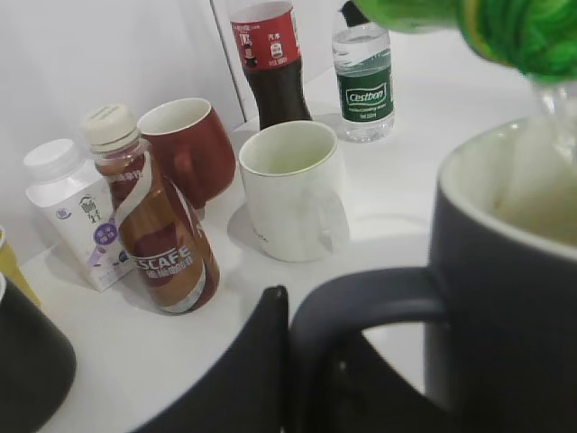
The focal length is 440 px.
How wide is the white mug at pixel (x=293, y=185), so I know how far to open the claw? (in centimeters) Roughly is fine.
8
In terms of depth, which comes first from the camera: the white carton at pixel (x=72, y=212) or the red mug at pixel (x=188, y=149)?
white carton
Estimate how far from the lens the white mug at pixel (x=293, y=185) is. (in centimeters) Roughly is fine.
32
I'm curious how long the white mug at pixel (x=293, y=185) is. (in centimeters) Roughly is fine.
12
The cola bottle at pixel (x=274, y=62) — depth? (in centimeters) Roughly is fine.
43
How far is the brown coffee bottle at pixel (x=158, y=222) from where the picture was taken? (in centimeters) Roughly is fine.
30
